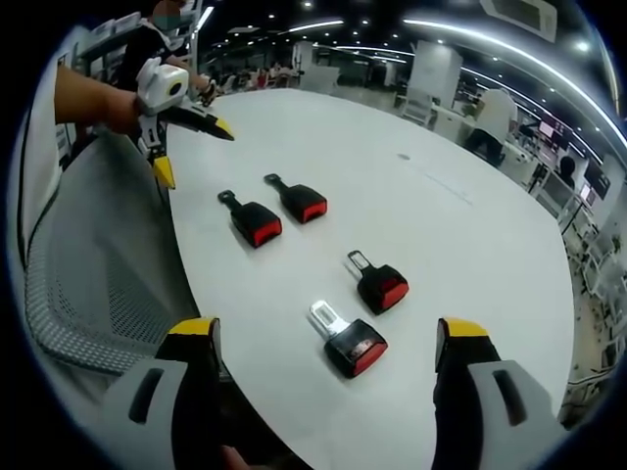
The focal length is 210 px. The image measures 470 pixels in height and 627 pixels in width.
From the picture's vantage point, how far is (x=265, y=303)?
230 millimetres

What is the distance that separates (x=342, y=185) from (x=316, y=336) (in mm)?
322

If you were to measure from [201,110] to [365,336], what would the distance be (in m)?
0.389

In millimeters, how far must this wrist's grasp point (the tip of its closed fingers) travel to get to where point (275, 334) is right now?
105

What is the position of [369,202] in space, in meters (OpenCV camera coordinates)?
(0.101, -0.068, 0.408)

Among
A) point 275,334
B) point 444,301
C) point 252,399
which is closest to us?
point 252,399

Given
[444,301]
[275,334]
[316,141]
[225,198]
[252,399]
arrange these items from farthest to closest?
1. [316,141]
2. [225,198]
3. [444,301]
4. [275,334]
5. [252,399]

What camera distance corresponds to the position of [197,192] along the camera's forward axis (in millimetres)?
362

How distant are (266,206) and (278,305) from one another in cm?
18.6

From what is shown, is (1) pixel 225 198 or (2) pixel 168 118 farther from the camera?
(1) pixel 225 198

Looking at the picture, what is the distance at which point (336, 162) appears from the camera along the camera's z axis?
515 mm

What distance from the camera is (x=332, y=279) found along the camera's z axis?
26.5 centimetres

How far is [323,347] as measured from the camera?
7.88 inches

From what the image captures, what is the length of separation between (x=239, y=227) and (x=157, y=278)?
0.483 feet

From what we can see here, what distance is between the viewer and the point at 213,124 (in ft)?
0.863

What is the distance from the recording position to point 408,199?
0.441 m

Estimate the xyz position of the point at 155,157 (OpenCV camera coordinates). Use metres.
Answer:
(-0.239, -0.114, 0.215)

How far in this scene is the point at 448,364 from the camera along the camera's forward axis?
0.216ft

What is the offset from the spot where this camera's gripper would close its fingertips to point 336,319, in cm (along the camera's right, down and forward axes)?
(1.5, 3.5, 10.0)

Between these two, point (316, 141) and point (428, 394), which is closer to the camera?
point (428, 394)

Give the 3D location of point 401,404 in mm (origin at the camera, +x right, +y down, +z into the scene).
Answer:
(87, 181, 154)

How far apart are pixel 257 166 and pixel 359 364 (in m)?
0.436

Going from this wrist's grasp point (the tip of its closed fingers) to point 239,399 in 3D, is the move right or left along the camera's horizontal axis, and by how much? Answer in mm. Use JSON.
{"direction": "left", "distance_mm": 82}

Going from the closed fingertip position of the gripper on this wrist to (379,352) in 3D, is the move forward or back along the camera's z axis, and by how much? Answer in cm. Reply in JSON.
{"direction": "forward", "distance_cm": 5.5}

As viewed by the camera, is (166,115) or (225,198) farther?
(225,198)

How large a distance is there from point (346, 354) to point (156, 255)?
11.75 inches

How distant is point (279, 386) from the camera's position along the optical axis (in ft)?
0.536
